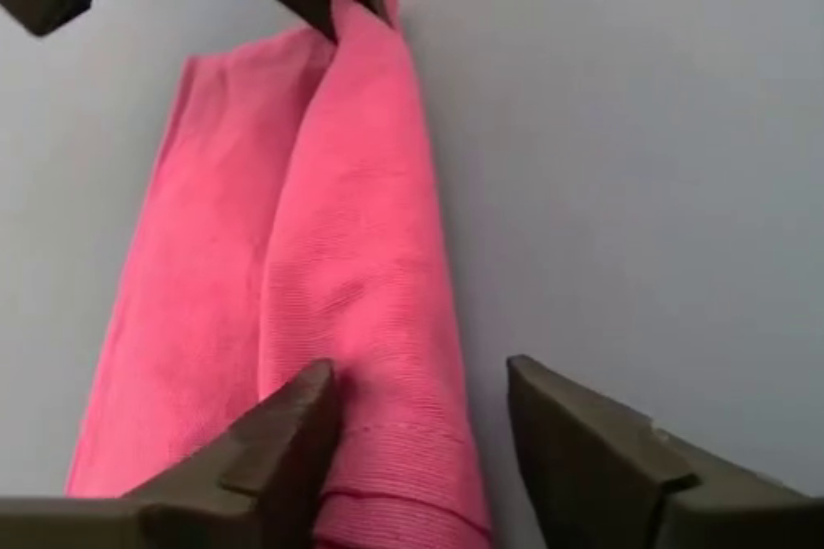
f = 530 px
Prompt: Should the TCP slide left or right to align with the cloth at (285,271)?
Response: left

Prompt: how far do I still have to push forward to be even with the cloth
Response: 2.6 cm

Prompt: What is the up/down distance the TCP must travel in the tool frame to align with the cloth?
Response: 1.8 cm up

